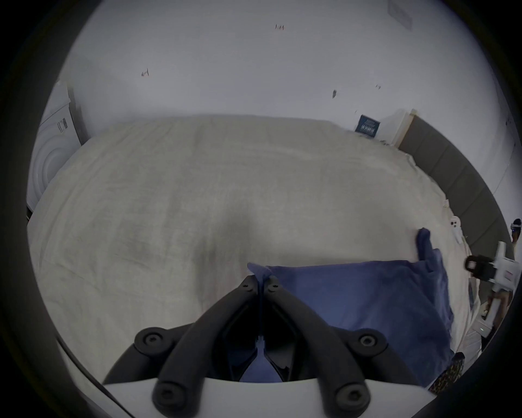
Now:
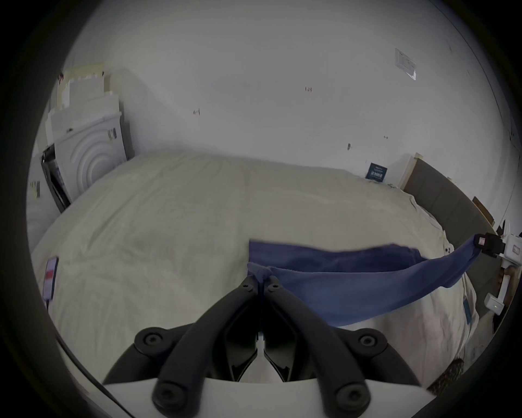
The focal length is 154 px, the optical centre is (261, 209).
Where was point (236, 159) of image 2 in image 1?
[192, 117]
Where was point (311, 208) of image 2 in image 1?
[287, 166]
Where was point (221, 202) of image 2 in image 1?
[156, 174]
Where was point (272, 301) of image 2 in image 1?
on the gripper
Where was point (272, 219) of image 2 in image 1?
[224, 188]
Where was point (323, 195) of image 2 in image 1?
[304, 149]
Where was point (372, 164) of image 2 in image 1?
[362, 116]
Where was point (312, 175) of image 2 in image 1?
[289, 126]
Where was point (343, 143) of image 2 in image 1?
[326, 90]
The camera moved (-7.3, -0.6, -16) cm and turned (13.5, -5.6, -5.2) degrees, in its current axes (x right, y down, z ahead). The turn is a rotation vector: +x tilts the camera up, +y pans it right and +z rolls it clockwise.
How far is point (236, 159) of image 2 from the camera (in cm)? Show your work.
In image 1: (192, 117)
Lens distortion: too large to triangulate
Estimated depth ~ 83.3 cm
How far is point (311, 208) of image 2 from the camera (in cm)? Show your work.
In image 1: (287, 166)
Lens distortion: small
With the camera's turn undone = (287, 166) rotated by (-13.5, 5.6, 5.2) degrees = (304, 206)
Disparity in x = 304 - 311 = -7 px, too small to triangulate
Estimated depth ~ 52.4 cm
